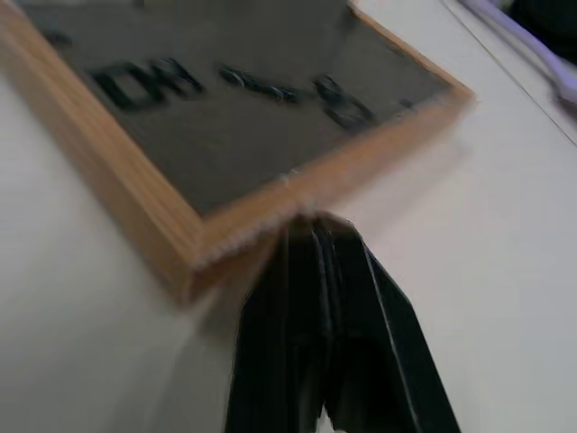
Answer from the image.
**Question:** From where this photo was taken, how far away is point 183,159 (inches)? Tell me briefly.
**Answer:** The depth is 3.6 in.

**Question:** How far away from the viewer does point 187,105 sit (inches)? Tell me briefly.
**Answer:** About 4.2 in.

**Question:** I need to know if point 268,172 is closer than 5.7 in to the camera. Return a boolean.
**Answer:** true

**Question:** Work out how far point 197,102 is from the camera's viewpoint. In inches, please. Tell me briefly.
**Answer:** Roughly 4.3 in from the viewpoint.

